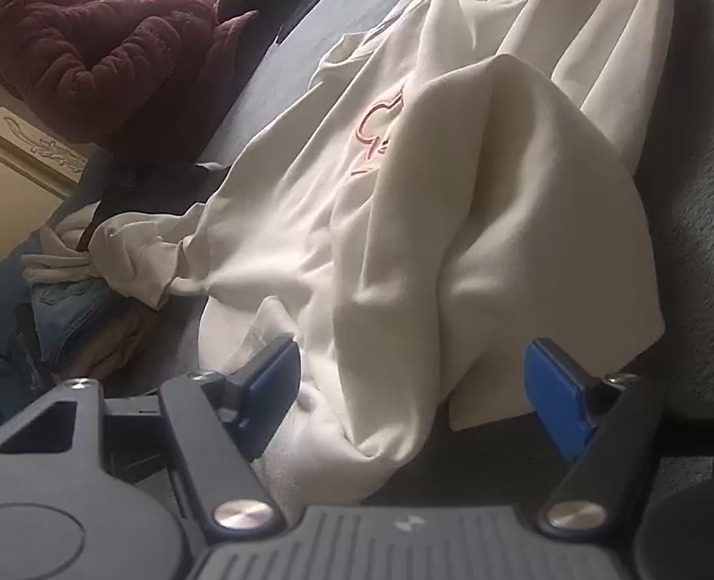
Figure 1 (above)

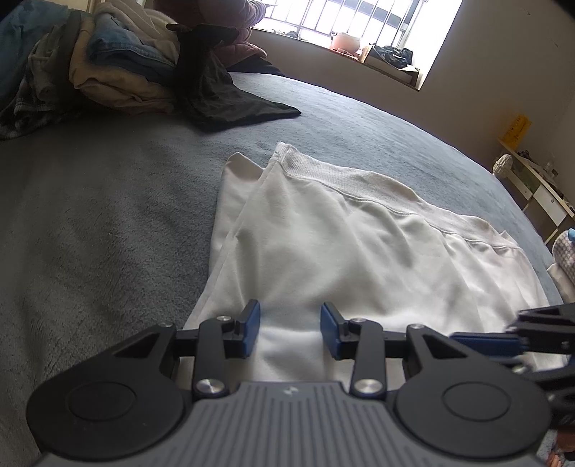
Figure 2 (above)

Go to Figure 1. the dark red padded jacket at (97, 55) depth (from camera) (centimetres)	90.1
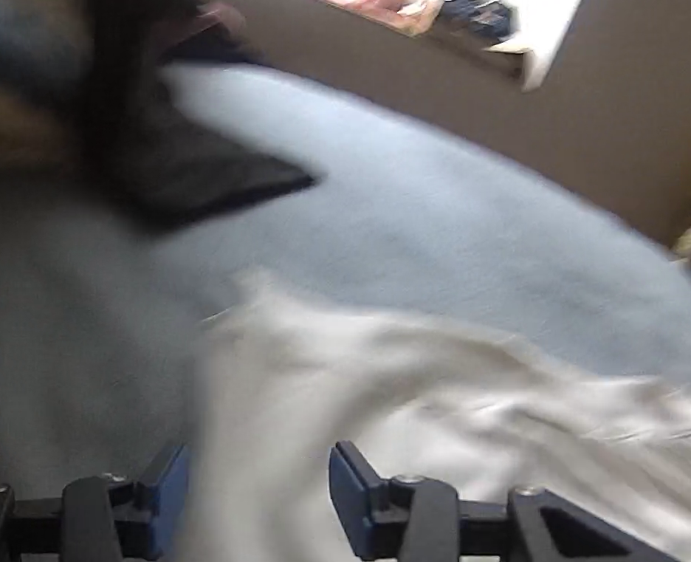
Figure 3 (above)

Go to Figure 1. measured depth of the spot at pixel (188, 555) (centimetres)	5.6
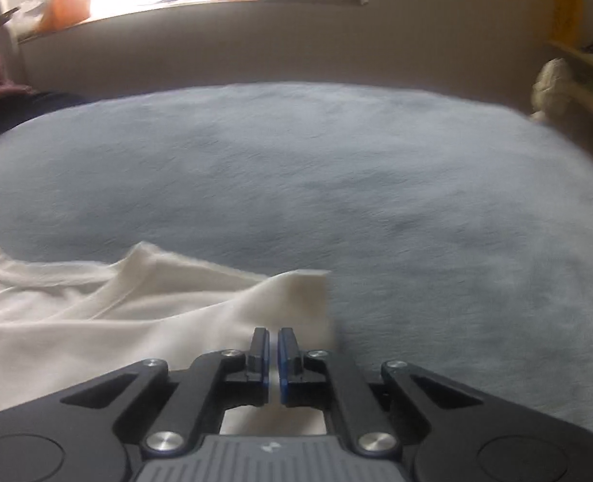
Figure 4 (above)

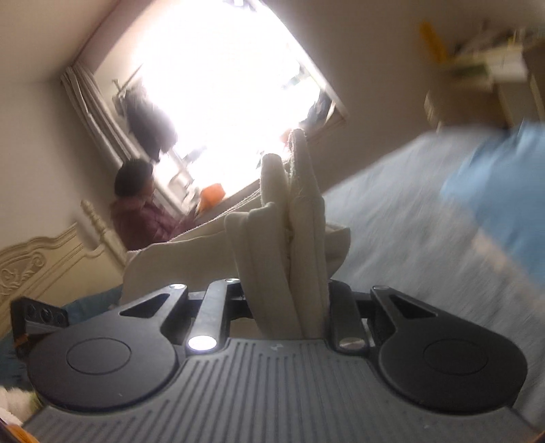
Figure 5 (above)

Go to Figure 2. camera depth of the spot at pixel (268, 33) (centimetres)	120.3
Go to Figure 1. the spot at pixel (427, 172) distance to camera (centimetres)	21.1
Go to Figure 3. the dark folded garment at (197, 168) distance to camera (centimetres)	39.5
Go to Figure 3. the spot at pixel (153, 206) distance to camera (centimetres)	33.3
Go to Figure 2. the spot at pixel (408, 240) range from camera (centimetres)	22.9
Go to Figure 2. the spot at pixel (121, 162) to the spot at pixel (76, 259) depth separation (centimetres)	8.0
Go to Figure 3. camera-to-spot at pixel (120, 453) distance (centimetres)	18.7
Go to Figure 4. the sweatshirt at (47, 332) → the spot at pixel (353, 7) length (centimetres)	122.4
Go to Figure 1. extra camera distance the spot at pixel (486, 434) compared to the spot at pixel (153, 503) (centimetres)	16.4
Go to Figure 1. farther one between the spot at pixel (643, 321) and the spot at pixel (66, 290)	spot at pixel (66, 290)
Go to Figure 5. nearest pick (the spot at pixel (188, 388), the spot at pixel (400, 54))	spot at pixel (188, 388)
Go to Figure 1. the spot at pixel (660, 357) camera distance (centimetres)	17.5
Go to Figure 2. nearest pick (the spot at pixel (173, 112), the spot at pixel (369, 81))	spot at pixel (173, 112)
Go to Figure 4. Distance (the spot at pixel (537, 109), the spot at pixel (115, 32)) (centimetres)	133.0
